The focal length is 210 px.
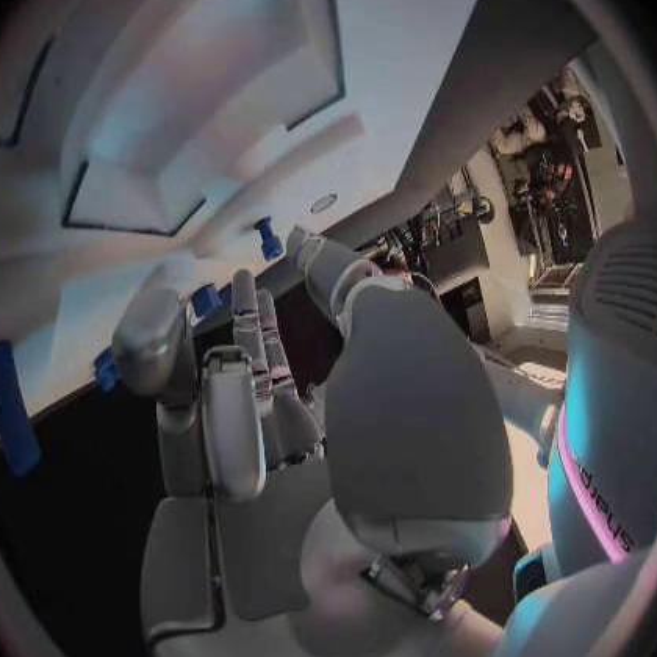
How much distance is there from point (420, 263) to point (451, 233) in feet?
2.63

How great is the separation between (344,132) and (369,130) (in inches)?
0.81

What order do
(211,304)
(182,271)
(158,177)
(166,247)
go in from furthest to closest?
(211,304) > (182,271) > (166,247) > (158,177)

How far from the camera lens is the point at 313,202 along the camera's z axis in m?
0.14

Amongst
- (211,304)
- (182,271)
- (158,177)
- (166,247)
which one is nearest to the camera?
(158,177)

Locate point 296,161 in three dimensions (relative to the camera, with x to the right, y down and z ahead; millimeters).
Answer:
(-15, -63, 88)

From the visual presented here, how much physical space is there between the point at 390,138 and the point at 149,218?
0.14 meters

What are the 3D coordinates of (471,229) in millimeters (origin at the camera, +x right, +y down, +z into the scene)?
(1033, -581, 1266)

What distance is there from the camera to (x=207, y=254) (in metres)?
0.12

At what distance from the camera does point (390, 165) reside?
156mm

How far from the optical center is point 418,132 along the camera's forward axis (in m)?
0.12

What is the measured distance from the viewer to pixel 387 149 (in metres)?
0.13

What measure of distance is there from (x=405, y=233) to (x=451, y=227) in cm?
83.1

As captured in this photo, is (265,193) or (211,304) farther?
(211,304)

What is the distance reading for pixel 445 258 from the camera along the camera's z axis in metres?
1.36

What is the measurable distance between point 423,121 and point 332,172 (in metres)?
0.07

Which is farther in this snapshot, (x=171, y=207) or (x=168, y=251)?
(x=168, y=251)

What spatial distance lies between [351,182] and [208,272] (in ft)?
0.41

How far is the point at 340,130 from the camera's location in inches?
3.33

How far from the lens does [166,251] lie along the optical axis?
3.55 inches

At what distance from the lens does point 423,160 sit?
18.6 centimetres

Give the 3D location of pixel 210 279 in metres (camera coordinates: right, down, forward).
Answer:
(-0.098, -0.034, 0.158)

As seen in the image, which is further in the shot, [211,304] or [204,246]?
[211,304]
